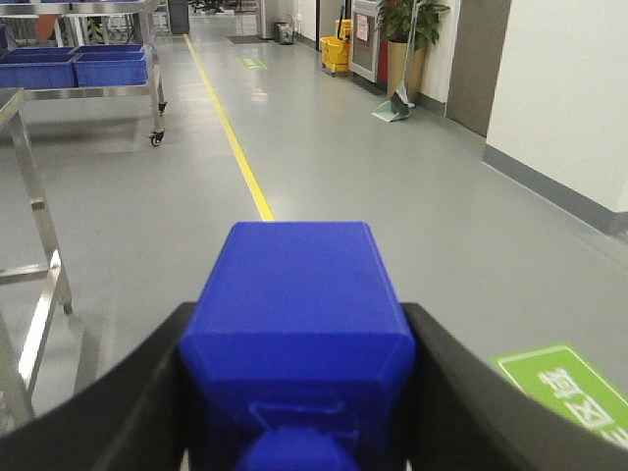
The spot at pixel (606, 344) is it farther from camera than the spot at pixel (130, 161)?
no
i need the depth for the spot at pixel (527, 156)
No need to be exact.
about 2.6 m
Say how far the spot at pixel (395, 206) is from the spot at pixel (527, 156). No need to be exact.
about 0.8 m
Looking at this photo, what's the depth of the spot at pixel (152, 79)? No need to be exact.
about 3.0 m
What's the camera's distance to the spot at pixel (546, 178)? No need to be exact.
about 2.5 m
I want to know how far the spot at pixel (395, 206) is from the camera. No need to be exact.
about 2.4 m
